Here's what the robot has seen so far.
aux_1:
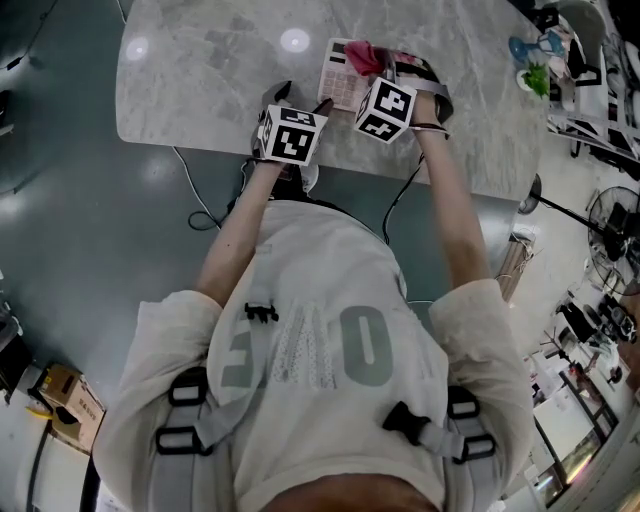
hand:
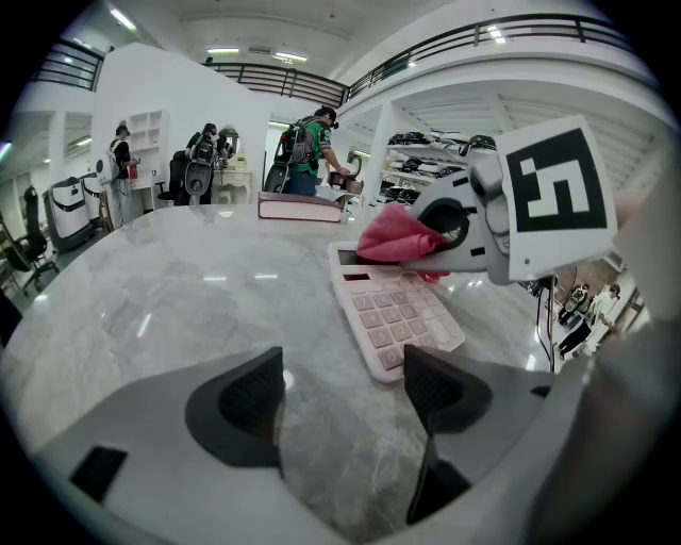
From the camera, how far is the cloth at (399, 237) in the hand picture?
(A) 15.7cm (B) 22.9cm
A
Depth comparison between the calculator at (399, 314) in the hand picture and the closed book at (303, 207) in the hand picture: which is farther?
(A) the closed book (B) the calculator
A
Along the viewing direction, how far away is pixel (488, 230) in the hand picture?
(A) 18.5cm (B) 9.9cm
B
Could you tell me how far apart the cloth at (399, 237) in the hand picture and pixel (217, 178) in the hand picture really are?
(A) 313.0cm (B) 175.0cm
A
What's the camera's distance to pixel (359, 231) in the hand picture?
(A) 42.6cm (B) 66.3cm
A
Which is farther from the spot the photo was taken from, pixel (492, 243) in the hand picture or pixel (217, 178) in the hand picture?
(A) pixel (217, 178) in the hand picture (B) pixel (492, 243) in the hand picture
A
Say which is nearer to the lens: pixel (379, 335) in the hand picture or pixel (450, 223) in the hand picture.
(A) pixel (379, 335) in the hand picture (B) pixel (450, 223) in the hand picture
A
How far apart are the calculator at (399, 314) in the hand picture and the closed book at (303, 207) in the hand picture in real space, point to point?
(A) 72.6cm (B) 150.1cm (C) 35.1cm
C
